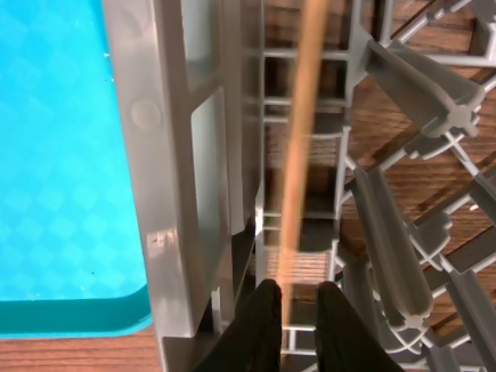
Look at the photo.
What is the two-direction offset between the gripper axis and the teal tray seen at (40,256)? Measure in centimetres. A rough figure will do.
Left: 14 cm / down: 6 cm
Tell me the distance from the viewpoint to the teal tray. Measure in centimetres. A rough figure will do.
Approx. 20 cm
